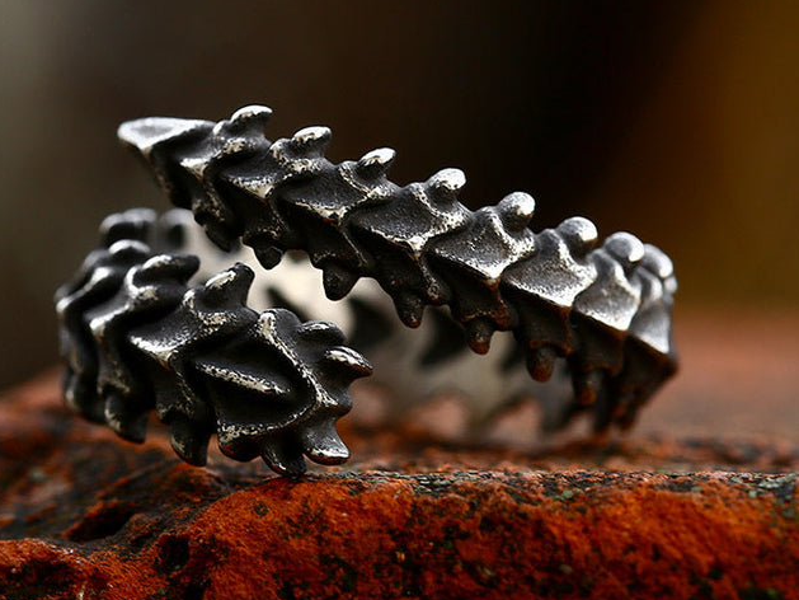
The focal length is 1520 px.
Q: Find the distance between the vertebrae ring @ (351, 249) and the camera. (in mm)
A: roughly 54 millimetres
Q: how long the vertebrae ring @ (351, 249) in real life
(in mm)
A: roughly 22 millimetres
